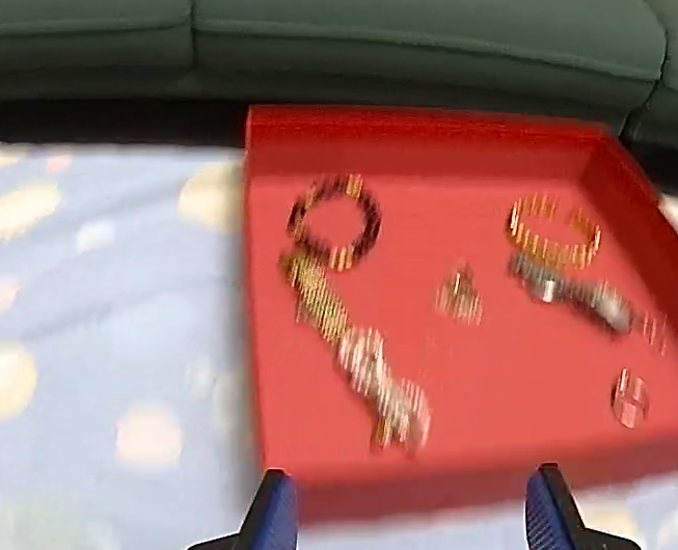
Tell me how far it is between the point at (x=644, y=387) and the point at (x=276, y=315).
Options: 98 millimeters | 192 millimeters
192 millimeters

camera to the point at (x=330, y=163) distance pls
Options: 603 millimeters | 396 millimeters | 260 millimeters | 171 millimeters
396 millimeters

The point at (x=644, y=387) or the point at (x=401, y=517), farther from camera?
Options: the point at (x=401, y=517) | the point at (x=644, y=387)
the point at (x=644, y=387)

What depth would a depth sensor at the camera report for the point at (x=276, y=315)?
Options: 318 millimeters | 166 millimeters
318 millimeters

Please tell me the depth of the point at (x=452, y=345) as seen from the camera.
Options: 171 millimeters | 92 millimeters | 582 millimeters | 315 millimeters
315 millimeters

